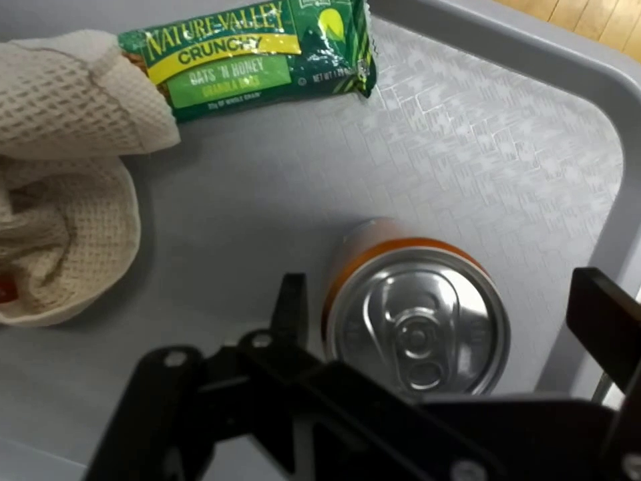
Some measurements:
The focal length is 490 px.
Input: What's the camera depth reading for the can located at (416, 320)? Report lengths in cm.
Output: around 13.9 centimetres
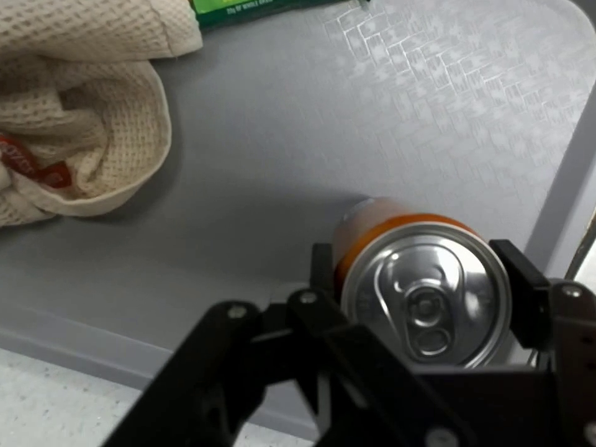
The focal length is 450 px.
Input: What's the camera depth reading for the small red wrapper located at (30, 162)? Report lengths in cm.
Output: around 20.7 centimetres
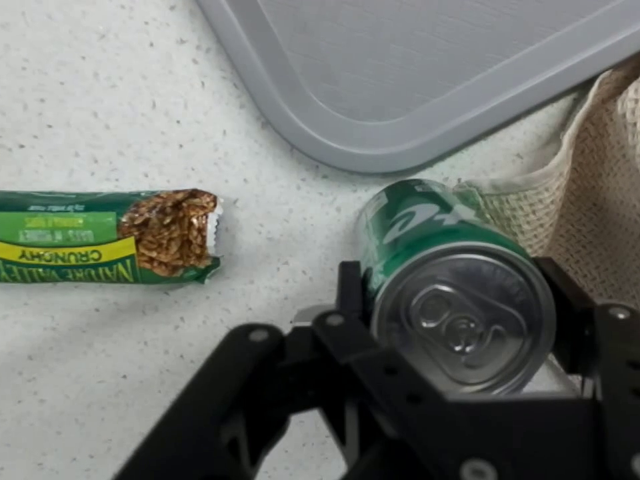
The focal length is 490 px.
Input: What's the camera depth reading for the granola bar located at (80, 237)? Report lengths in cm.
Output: around 22.0 centimetres
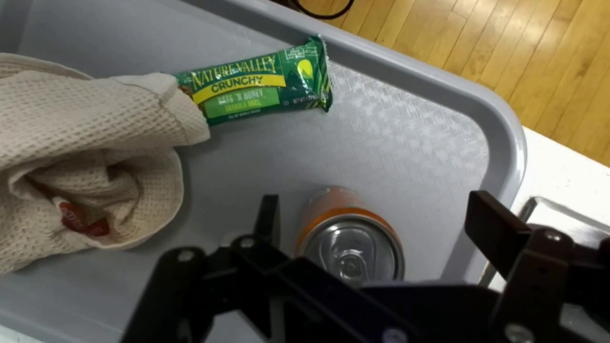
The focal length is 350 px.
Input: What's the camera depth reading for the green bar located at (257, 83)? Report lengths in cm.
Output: around 24.5 centimetres
